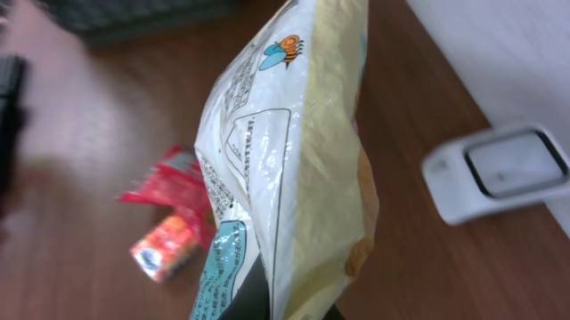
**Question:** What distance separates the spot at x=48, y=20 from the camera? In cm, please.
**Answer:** Approximately 60.7 cm.

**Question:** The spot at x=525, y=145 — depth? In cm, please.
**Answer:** Its depth is about 32.5 cm.

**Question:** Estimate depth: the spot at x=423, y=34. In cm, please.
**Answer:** Around 54.0 cm.

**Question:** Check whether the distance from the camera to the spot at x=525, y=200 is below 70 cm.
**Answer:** yes

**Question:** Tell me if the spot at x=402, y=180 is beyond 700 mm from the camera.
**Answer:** no

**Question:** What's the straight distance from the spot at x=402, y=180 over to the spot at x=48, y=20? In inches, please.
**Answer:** About 30.1 in apart.

